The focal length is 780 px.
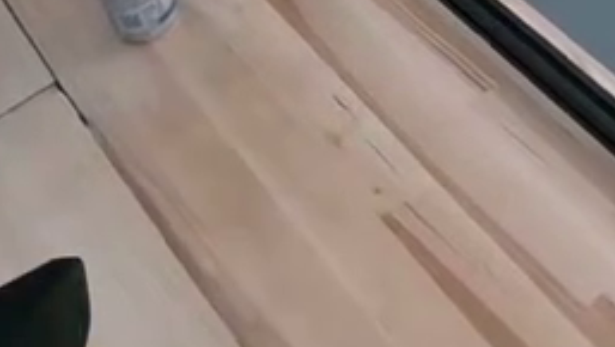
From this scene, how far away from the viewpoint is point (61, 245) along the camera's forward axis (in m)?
0.451

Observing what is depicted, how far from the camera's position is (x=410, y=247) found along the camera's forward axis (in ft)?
1.543

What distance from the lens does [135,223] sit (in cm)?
45.2

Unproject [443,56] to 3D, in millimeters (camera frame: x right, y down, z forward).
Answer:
(95, -82, 537)

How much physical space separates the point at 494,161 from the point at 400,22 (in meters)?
0.130

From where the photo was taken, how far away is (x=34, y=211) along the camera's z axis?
464mm

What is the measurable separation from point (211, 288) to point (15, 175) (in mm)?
140

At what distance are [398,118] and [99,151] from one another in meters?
0.194

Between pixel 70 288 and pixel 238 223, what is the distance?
1.302 ft

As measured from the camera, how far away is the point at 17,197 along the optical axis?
471 mm

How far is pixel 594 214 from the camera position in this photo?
1.526ft

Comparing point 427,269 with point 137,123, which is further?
point 137,123

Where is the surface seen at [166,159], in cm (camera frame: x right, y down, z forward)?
(-9.5, -1.0, 52.3)

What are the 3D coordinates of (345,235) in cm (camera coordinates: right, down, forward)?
(2.4, 3.8, 48.0)

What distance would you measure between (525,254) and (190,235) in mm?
207

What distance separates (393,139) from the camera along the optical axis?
1.668ft

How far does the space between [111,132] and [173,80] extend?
5.8 centimetres

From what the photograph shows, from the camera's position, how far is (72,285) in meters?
0.098

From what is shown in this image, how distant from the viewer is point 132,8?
54.7 cm
